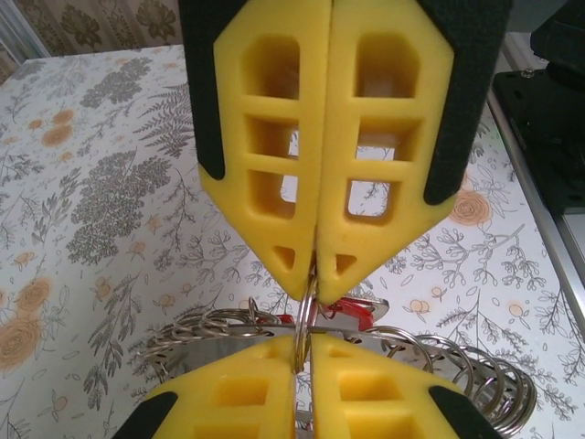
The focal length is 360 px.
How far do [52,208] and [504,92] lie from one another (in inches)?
19.99

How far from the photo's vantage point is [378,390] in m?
0.072

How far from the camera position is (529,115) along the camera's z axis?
34.8 centimetres

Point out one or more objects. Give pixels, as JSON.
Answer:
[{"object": "red-tagged key", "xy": [352, 313]}]

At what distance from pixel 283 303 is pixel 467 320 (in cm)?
13.6

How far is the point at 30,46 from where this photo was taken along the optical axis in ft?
2.095

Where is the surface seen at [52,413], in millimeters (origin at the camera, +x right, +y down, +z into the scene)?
(-175, 139, 253)

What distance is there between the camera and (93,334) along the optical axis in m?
0.287

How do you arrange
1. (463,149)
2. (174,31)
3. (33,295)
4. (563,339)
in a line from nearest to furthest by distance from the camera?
(463,149)
(563,339)
(33,295)
(174,31)

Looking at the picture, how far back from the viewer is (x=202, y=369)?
0.073 m

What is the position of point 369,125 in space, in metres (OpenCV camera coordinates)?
(0.014, -0.017, 0.066)

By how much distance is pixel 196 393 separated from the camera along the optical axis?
2.51 inches

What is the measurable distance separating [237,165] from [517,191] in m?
0.324

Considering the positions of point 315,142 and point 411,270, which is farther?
point 411,270

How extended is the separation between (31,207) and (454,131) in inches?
17.97

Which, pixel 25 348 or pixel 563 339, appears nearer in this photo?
pixel 563 339

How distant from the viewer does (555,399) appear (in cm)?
22.0

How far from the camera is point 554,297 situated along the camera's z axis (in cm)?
25.7
